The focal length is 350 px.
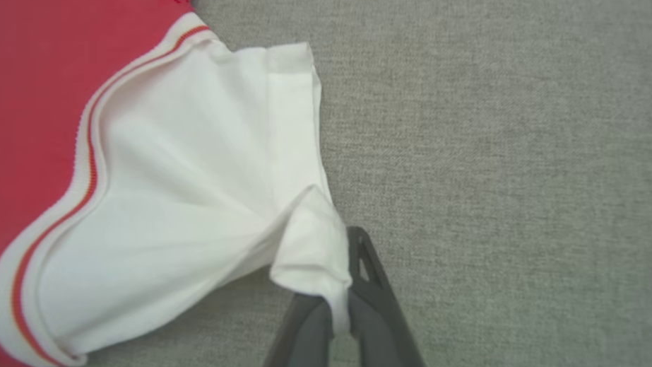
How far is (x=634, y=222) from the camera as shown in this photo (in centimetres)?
12.3

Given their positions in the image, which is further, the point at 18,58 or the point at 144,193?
the point at 18,58

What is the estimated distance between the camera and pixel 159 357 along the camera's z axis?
0.12 m

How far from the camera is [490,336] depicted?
4.53 inches

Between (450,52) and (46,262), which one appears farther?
(450,52)

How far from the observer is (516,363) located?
112 mm

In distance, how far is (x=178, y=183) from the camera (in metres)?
0.13

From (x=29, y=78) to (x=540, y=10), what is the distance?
229mm

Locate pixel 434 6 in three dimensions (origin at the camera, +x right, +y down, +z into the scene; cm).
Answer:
(4.8, -7.7, 15.4)

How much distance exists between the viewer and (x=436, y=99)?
14.3cm

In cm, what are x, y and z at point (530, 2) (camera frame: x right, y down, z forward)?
(8.9, -7.9, 15.1)

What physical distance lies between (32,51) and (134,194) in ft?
0.31

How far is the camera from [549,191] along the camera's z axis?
0.13 m

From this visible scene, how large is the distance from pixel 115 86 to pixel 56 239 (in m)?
0.07

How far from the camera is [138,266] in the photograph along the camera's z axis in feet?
0.40

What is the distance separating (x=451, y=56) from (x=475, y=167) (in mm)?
50

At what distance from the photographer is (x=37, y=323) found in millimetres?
117

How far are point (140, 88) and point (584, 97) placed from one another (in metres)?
0.18

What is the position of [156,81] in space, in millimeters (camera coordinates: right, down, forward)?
(-71, -43, 148)

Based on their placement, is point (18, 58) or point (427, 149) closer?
point (427, 149)

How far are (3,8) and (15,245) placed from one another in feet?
0.41
